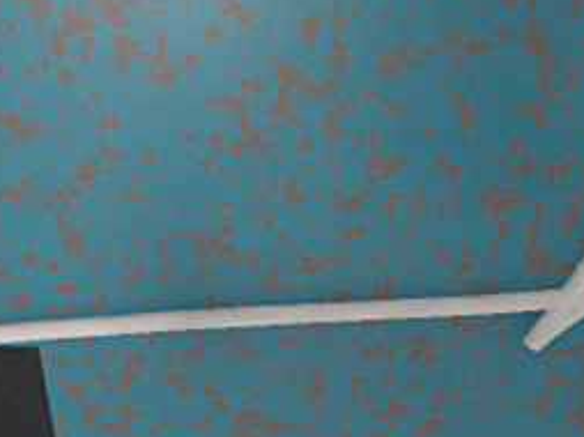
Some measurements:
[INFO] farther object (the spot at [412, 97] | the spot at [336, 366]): spot at [336, 366]
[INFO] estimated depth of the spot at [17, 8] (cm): 12.3
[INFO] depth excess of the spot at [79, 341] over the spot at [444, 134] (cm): 2.2
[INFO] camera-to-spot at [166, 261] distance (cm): 14.2
